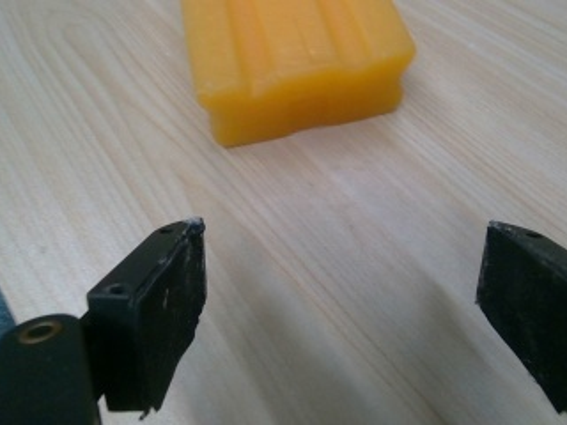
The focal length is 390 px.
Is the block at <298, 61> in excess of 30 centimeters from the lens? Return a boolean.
False
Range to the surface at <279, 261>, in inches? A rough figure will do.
5 inches
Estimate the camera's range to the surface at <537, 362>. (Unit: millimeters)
72 millimeters
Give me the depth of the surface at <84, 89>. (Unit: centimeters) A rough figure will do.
17 centimeters
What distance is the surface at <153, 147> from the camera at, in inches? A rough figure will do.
6 inches
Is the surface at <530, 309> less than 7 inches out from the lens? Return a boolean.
True
